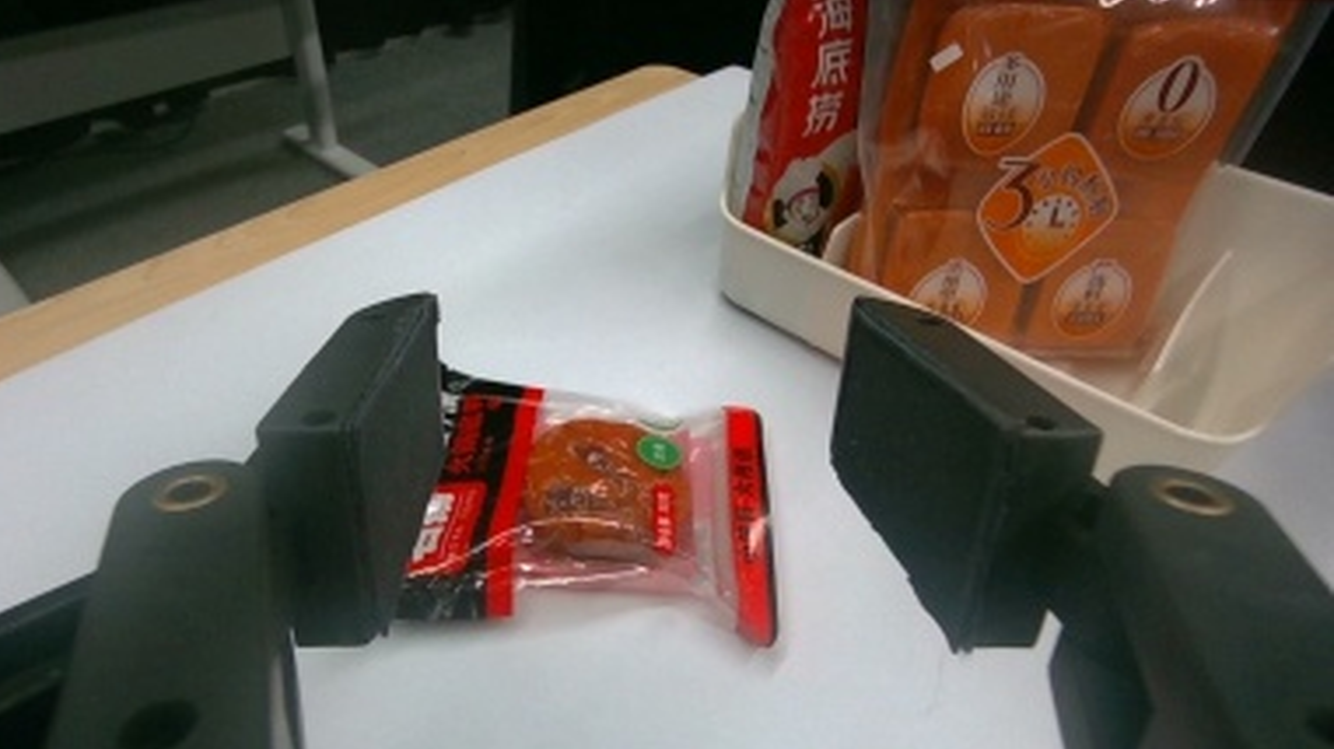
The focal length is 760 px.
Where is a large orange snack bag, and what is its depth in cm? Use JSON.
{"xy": [1055, 162], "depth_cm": 29.7}
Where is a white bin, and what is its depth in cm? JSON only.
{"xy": [1234, 337], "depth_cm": 34.0}
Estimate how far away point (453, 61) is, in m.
2.390
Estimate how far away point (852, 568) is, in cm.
27.0
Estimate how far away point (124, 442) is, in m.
0.293
